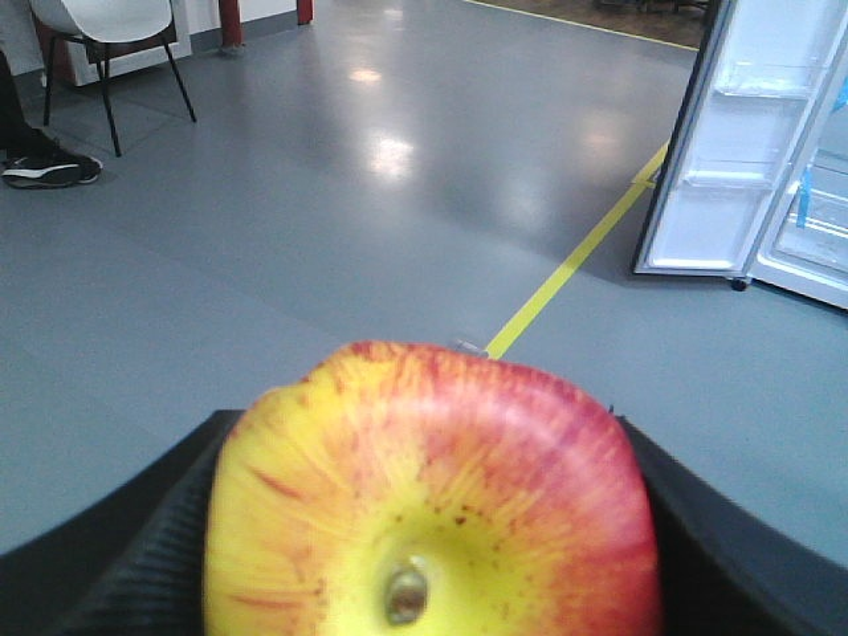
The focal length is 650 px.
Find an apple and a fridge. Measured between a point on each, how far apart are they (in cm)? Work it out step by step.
Apple: pixel (419, 489), depth ≈ 8.7 cm
Fridge: pixel (749, 204), depth ≈ 199.7 cm
Gap in the image plane ≈ 104.2 cm
Depth gap = 199.7 - 8.7 = 191.0 cm
Total distance = sqrt(gap in the image plane^2 + depth gap^2) = sqrt(104.2^2 + 191.0^2) = 217.6 cm
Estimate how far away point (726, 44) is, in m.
1.686
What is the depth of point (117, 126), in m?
2.918
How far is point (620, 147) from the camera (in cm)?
311.2
